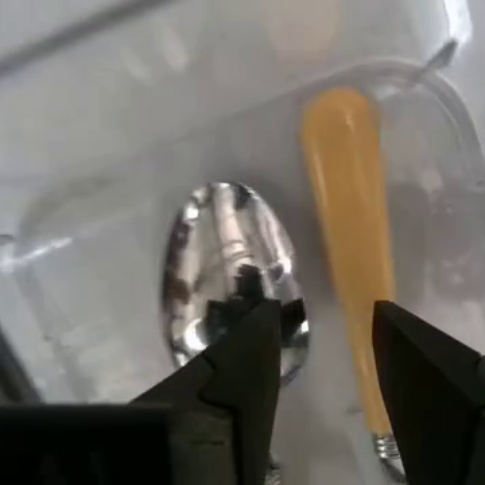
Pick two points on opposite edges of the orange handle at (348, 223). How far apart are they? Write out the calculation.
True size ≈ 10.3 cm
Opposite edges: (335, 88), (369, 428)
Size in the image = √((369 − 335)² + (428 − 88)²) = 342 px
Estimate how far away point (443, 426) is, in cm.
6.9
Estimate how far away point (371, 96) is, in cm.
12.2
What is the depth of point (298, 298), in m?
0.12
